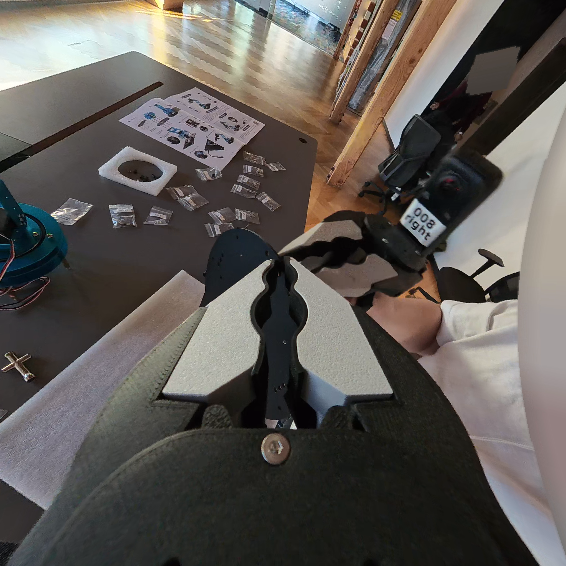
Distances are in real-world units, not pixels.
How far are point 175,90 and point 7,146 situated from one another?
56.5 cm

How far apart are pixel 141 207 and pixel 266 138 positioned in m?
0.572

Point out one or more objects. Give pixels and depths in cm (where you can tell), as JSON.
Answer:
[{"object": "cross wrench", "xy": [18, 364], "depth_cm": 28.9}, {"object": "black round plate", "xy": [235, 260], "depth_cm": 18.5}, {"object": "instruction sheet", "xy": [193, 122], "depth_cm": 72.5}, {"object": "white foam ring", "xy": [138, 171]}, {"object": "dark table", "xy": [92, 128], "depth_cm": 57.1}, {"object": "white foam sheet", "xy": [92, 352], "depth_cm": 32.6}]

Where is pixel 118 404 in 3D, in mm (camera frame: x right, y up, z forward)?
(-43, -32, 62)

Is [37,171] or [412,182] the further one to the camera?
[412,182]

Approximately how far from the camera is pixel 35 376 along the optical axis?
0.959ft

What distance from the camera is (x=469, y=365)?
11.41 inches

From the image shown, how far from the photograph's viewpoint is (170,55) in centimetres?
355.2

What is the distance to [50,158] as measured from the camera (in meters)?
0.480

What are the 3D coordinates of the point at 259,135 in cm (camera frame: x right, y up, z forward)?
(-8.6, 53.1, 85.7)

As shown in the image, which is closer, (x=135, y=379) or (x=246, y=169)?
(x=135, y=379)

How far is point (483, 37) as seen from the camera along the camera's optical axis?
11.448 ft

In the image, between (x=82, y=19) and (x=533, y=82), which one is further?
(x=533, y=82)

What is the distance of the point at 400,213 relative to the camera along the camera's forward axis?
331.9 centimetres

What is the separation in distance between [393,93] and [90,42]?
3.665 m

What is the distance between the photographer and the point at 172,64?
3373mm

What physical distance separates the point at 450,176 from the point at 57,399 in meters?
0.477

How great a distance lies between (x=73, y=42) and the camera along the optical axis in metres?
2.770
